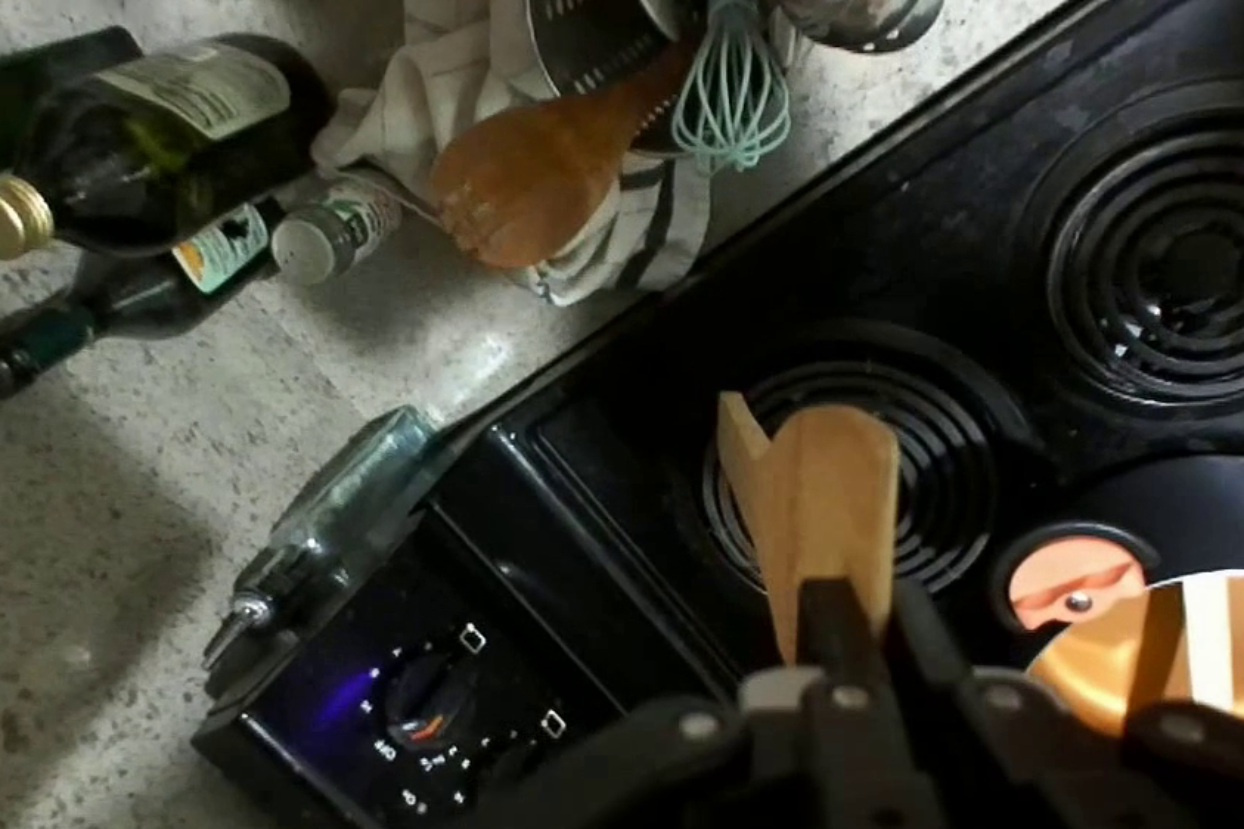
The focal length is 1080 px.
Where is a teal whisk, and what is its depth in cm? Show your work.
Location: (731, 105)
Endpoints: (683, 85), (787, 85)
Size in pixels = 787 − 683 = 104 px
Real size ≈ 4.2 cm
Distance = focal length × real size ÷ size in pixels = 1080 × 4.2 ÷ 104 = 43.6 cm
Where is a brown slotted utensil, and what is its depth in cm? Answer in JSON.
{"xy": [527, 174], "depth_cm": 43.2}
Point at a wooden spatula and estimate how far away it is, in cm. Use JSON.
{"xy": [815, 474], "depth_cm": 17.1}
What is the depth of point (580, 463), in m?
0.745
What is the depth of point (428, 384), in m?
0.790
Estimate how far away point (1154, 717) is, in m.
0.123
